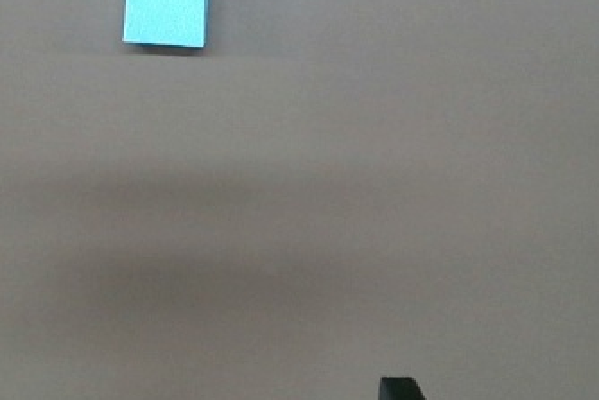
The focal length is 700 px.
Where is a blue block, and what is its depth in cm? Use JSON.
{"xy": [165, 2], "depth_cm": 52.4}
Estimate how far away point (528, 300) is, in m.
0.620
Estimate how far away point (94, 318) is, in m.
0.624
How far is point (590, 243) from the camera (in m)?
0.610
